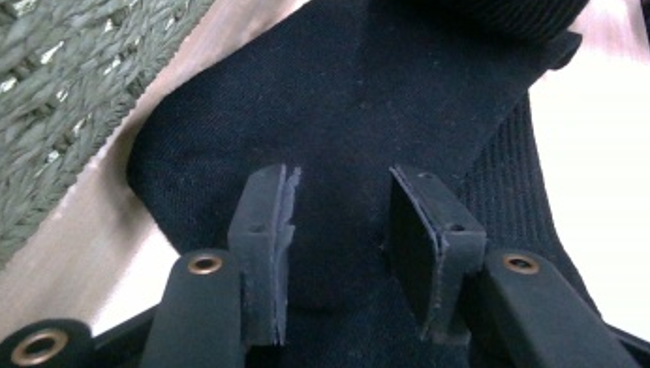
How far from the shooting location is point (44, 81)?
0.244 feet

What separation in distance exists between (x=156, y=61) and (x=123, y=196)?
42mm

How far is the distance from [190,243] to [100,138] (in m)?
0.04

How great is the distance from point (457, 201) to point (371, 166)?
3.7 cm

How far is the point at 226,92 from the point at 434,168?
6.6cm

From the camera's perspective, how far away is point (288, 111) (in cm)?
11.8

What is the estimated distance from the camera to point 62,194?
9.7 cm

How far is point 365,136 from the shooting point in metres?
0.12

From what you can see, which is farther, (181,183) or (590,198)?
(590,198)

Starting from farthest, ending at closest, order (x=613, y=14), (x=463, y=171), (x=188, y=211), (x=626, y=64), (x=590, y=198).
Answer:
(x=613, y=14)
(x=626, y=64)
(x=590, y=198)
(x=463, y=171)
(x=188, y=211)

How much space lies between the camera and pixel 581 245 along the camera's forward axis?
0.478 feet

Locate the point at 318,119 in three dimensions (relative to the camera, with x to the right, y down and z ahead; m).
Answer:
(-0.002, -0.019, 0.121)

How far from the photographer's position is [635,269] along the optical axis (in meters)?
0.15

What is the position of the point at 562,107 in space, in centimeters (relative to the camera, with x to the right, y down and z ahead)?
(10.2, -3.3, 17.9)

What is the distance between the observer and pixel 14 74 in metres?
0.07

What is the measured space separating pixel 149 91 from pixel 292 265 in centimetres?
6.2

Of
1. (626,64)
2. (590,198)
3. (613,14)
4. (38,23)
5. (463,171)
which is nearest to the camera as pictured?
(38,23)

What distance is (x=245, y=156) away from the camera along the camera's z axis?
0.336 ft

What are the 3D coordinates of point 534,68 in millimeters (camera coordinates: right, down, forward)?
(86, -48, 172)

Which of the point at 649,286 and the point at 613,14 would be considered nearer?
the point at 649,286

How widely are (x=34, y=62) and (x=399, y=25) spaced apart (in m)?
0.13

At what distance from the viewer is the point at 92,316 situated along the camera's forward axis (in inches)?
3.47
